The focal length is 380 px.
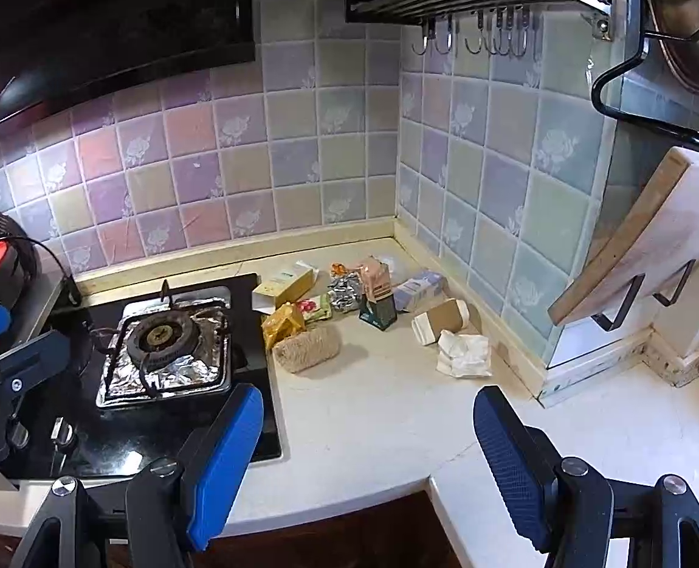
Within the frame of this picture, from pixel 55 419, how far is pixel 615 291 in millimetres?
786

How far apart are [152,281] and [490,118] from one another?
0.74 meters

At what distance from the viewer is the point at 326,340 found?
0.54 metres

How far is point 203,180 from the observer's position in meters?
0.71

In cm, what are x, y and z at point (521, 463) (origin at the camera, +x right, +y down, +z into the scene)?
(4.0, 4.2, 7.3)

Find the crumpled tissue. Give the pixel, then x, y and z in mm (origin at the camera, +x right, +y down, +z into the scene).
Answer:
[464,354], at (170, 103, 525)

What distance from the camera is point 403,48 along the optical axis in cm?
66.8

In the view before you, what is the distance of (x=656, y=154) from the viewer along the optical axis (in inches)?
12.38

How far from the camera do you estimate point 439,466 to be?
1.247ft

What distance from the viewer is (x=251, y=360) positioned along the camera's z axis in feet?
1.74

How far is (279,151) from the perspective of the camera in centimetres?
73.1

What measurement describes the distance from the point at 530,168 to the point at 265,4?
0.58 meters

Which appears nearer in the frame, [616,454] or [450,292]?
[616,454]

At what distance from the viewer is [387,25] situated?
2.118ft

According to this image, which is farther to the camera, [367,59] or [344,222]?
[344,222]

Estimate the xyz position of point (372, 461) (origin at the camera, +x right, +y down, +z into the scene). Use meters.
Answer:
(0.025, 0.202, 0.392)

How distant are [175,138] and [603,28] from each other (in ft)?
2.41

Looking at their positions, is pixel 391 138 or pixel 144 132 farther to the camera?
pixel 391 138
